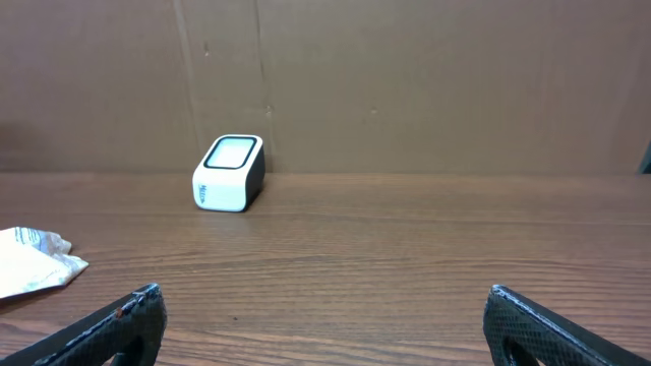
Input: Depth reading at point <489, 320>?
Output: 9.2 centimeters
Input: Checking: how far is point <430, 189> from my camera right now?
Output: 56.7 centimeters
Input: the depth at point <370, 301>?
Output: 33.9 centimeters
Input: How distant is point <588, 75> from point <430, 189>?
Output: 31.3 centimeters
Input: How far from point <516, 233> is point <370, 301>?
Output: 23.7 centimeters
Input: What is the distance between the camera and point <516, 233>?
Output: 43.8 centimeters
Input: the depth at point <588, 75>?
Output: 53.5 centimeters
